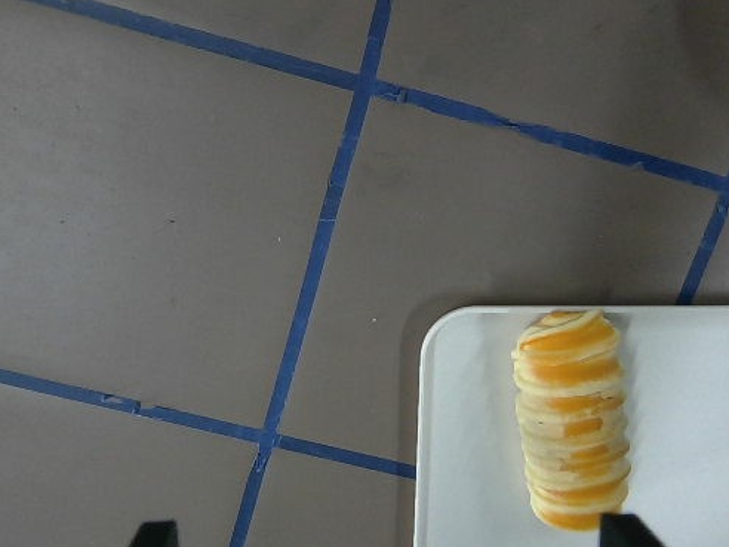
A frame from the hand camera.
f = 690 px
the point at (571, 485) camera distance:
17.0 inches
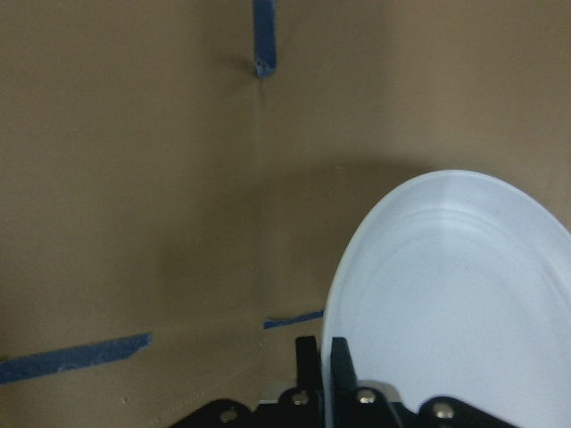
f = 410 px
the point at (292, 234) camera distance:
7.8 inches
